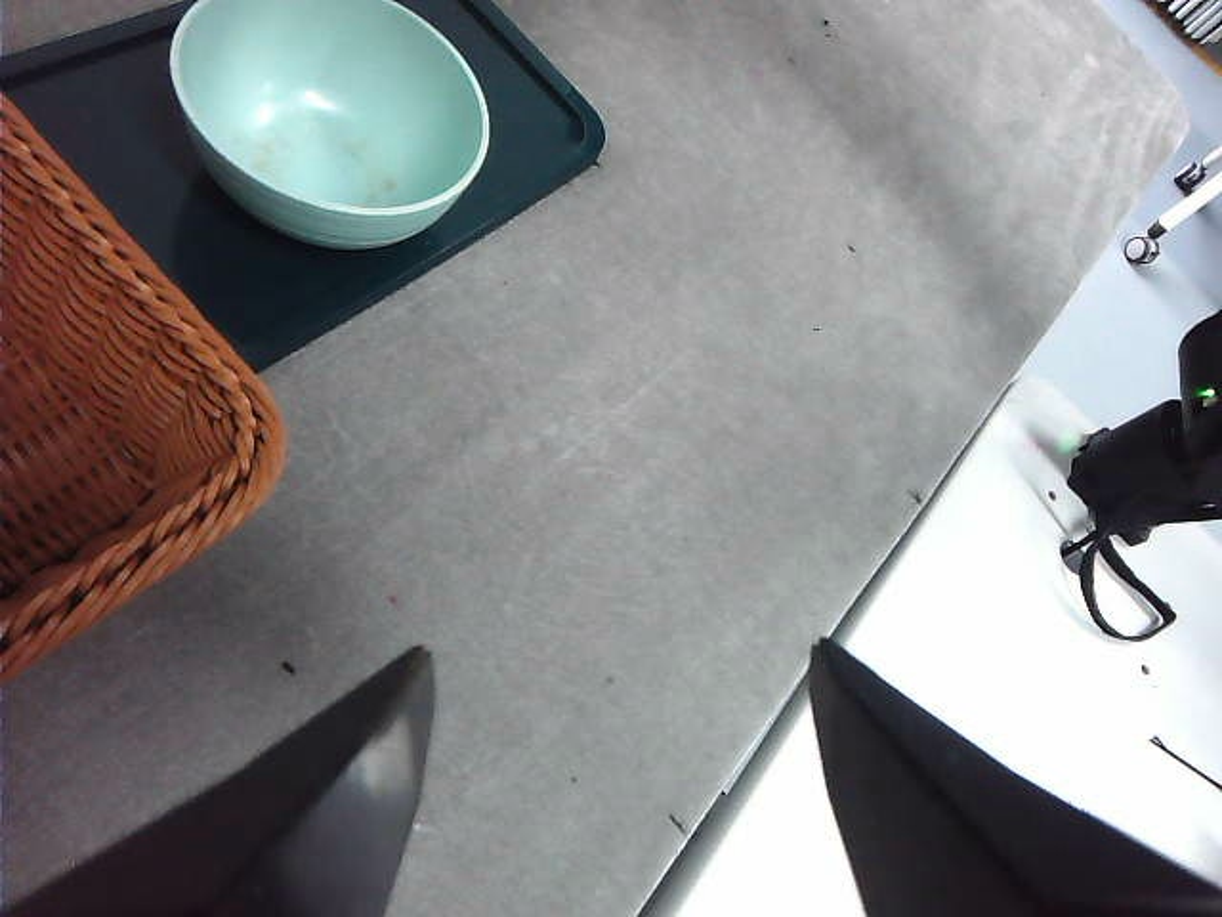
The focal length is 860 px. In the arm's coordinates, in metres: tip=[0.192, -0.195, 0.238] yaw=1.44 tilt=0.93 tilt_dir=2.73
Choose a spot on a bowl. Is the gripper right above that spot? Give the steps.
Bowl: at (329, 115)
Going straight down, the gripper lands at: (413, 840)
Gap right in the picture ≈ -0.077 m
Gap up in the picture ≈ 0.301 m
Picture right, in the arm's axes = (cos(yaw), sin(yaw)) = (cos(1.44), sin(1.44)) = (0.130, 0.991)
Picture up, in the arm's axes = (-sin(yaw), cos(yaw)) = (-0.991, 0.130)
Move = gap right · picture right + gap up · picture up = -0.077 · (0.130, 0.991) + 0.301 · (-0.991, 0.130) = (-0.308, -0.037) m
Target = tip + move = (0.192, -0.195) + (-0.308, -0.037) = (-0.116, -0.232) m
Distance to move = √((-0.308)² + (-0.037)²) = 0.310 m
Lined up (within 0.02 m)? 0.310 ≥ 0.02, so no
